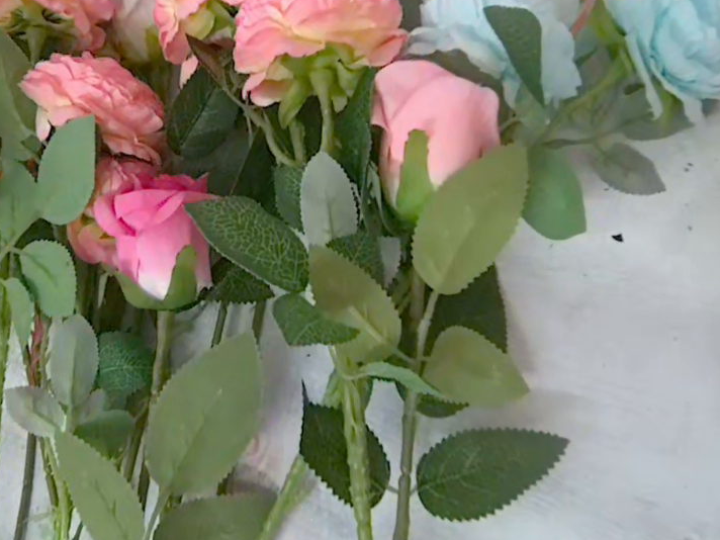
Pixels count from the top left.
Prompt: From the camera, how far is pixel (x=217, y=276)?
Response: approximately 0.318 metres

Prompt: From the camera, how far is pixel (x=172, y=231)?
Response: approximately 0.287 metres

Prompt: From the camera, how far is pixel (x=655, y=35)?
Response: approximately 0.263 metres

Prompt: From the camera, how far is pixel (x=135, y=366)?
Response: approximately 0.316 metres

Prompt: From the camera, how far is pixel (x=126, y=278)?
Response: approximately 0.292 metres

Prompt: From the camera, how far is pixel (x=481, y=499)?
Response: approximately 0.264 metres

